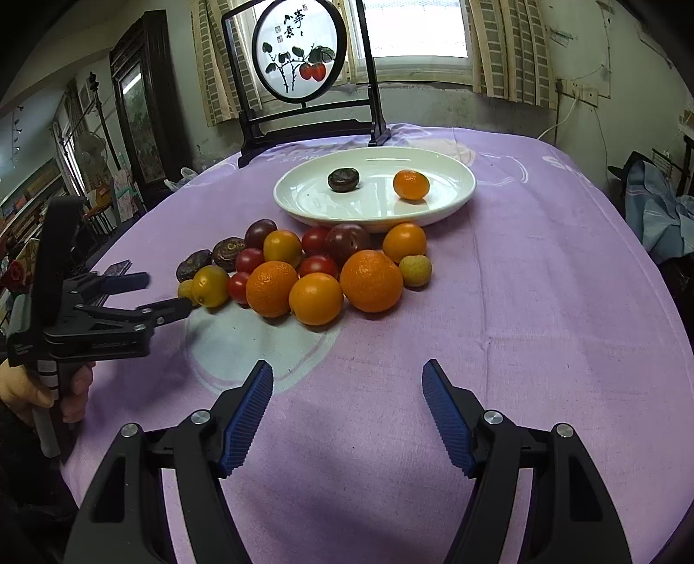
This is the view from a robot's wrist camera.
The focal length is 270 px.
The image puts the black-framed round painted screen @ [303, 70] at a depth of 16.8 inches.
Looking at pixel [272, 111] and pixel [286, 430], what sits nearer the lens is pixel [286, 430].
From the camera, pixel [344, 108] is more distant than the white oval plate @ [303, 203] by 26.9 inches.
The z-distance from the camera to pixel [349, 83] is 35.5 inches.
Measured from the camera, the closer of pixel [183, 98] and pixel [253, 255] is pixel [253, 255].
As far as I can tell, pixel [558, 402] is 4.7 inches from the camera.
